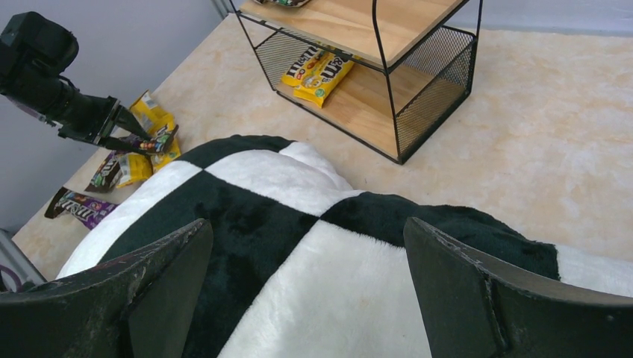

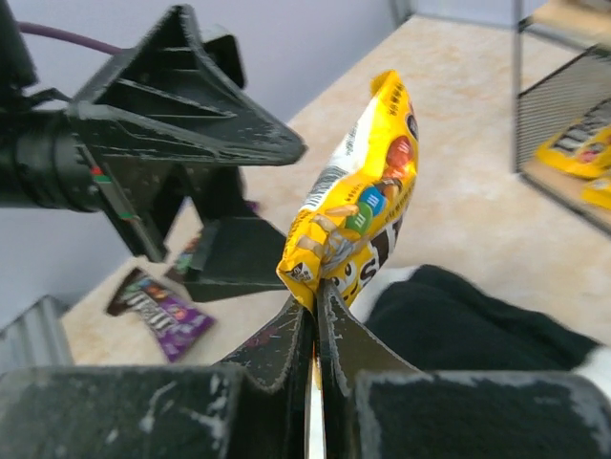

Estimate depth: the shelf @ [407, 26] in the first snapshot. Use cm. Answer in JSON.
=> {"result_cm": 33.0}
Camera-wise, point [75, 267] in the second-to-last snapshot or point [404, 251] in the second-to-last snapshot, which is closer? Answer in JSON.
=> {"result": "point [404, 251] in the second-to-last snapshot"}
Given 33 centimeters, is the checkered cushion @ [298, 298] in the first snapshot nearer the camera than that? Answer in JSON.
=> {"result": true}
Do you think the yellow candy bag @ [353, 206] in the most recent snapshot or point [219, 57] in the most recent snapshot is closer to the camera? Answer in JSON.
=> {"result": "yellow candy bag @ [353, 206] in the most recent snapshot"}
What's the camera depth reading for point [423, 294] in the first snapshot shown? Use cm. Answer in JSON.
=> {"result_cm": 12.5}
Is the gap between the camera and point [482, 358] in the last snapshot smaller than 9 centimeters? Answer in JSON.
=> {"result": false}
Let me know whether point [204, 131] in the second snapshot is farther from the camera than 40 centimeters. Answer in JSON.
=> {"result": false}
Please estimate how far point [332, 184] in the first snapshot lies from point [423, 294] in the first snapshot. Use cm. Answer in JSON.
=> {"result_cm": 21.3}
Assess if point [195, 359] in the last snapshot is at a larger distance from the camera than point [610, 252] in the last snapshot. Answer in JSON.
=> {"result": true}
